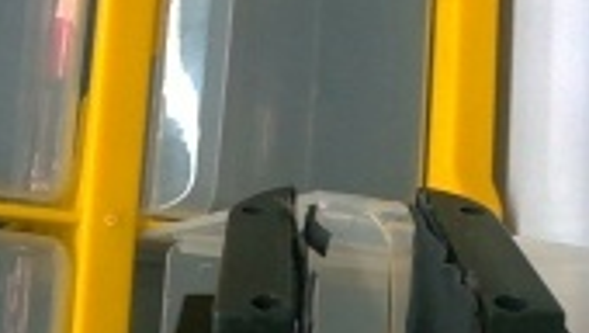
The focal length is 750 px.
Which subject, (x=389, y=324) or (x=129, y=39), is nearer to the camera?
(x=389, y=324)

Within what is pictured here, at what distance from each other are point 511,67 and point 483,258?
151 mm

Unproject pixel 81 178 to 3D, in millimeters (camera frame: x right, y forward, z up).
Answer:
(-47, 165, -3)

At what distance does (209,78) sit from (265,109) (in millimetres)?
21

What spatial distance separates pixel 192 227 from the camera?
0.535 ft

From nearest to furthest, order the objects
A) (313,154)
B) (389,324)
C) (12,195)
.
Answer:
(389,324)
(12,195)
(313,154)

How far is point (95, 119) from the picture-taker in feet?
0.54

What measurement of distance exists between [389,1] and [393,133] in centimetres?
3.7

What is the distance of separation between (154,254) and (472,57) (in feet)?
0.35

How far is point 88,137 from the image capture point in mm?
165

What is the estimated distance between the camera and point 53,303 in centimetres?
15.8

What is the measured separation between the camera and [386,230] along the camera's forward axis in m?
0.09

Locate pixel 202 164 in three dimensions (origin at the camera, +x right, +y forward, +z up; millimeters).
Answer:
(-20, 168, 0)

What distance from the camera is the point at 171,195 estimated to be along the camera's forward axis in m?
0.17

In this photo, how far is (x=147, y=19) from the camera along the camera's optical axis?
0.563 ft

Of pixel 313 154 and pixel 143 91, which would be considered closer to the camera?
pixel 143 91

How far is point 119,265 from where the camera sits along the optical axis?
16.1cm

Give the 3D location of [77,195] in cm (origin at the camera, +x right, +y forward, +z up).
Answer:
(-4.7, 16.4, -0.7)

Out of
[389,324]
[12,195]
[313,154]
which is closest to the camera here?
[389,324]

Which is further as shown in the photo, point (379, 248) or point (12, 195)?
point (12, 195)

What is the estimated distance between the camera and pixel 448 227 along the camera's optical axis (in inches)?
3.59
